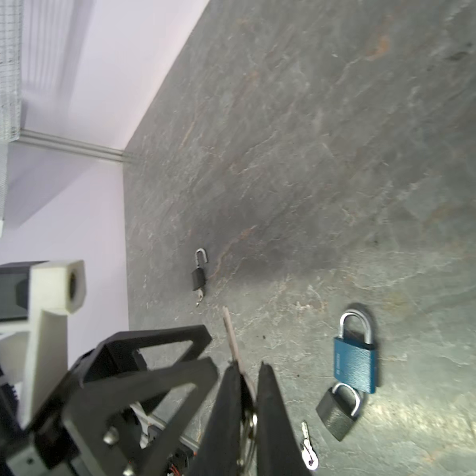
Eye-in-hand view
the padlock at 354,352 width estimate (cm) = 3.7
